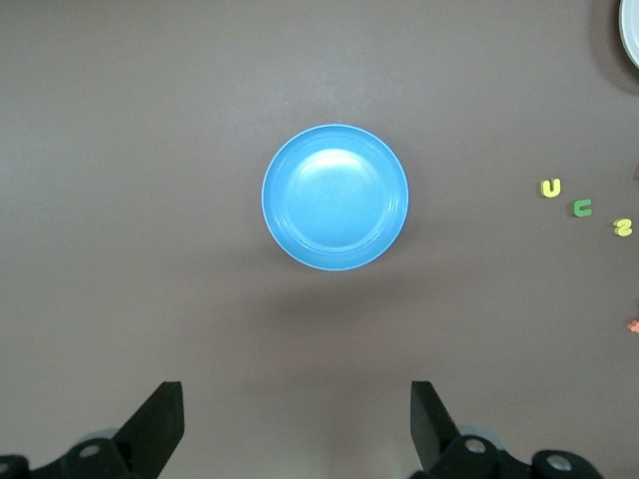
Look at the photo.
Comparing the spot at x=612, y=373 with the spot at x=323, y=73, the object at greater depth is the spot at x=612, y=373.
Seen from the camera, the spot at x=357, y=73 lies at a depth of 50.9 centimetres.
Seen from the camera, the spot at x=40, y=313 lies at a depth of 58.4 centimetres.
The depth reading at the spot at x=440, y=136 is 52.5 centimetres.
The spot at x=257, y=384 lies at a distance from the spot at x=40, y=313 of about 34.7 centimetres.
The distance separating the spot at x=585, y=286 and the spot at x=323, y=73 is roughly 48.8 centimetres.
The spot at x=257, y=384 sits 60.6 centimetres from the camera.
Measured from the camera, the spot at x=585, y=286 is 56.9 centimetres away.
